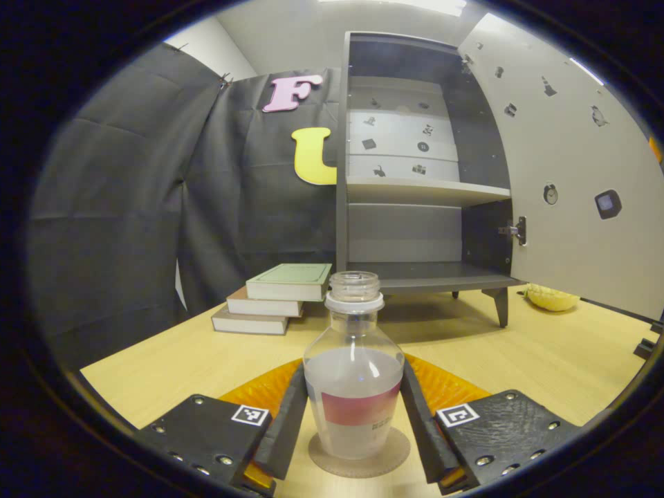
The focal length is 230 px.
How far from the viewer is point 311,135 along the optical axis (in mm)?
903

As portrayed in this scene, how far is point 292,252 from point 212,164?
66.4cm

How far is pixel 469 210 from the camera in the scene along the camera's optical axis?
591 millimetres

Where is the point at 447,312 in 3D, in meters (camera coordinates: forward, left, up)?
(0.561, -0.338, -0.213)

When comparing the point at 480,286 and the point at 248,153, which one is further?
the point at 248,153

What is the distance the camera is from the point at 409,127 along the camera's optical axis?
0.667 metres

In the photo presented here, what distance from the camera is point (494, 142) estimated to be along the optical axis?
394mm

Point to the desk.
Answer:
(535, 360)

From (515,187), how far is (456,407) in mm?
502

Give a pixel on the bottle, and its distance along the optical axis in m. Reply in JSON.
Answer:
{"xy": [353, 387], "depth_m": 0.093}

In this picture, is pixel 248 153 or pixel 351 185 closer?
pixel 351 185

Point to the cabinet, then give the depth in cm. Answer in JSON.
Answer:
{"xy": [421, 173], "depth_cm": 67.2}

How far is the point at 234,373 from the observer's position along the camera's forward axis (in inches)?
12.10

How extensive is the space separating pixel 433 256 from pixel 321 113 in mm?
930

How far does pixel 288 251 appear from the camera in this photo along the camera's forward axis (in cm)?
92.4

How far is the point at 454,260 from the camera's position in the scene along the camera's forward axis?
668 millimetres

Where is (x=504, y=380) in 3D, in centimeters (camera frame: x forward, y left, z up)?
(21.5, -27.8, -24.9)

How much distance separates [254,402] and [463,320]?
580 mm

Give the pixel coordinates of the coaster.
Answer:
(360, 458)

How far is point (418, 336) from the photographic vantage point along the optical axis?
0.441 m

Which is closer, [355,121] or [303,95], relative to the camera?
[355,121]
